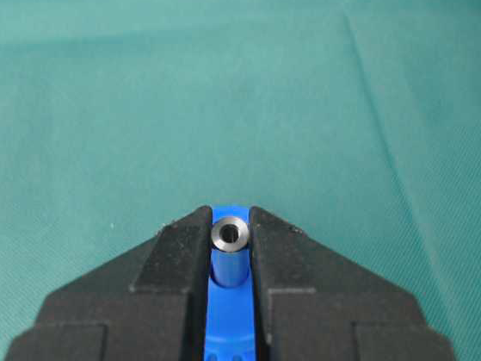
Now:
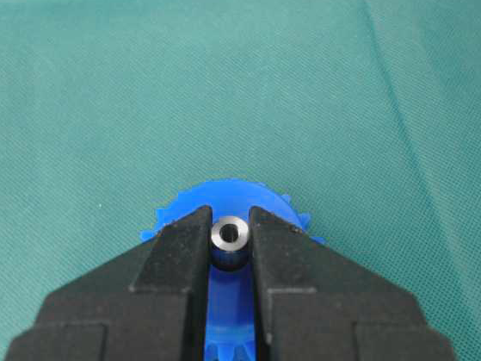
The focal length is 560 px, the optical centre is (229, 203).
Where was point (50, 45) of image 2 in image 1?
[66, 79]
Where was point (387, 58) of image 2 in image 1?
[374, 91]
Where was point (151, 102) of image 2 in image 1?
[158, 131]
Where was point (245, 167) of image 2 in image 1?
[244, 191]
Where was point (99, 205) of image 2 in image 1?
[111, 225]
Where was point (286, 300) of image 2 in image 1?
on the gripper
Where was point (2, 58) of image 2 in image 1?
[22, 91]
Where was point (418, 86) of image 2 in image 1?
[402, 117]
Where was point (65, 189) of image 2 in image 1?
[81, 210]
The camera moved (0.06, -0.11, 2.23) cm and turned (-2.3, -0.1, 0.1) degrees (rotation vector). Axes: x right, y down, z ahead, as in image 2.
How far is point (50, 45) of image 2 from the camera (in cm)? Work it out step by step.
In image 1: (66, 79)
Lens distortion: small
Without the rotation = (66, 79) rotated by (2.3, 0.1, -0.1) degrees = (65, 56)
Shift in x = 65 − 50 = 15 px
Pixels from centre = 65 − 229 = -164 px
Depth = (focal length × move right − pixels from centre × move ahead) ÷ shift = (560 × 0.06 − (-164) × 2.23) ÷ 15 = (33.6 − (-365.72)) ÷ 15 = 399.32 ÷ 15 = 26.6 cm
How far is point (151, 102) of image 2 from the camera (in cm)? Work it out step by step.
In image 1: (158, 131)
Lens distortion: small
Without the rotation = (158, 131) rotated by (2.3, 0.1, -0.1) degrees = (158, 108)
Shift in x = 158 − 151 = 7 px, too small to triangulate
Depth by eye ≈ 24.6 cm
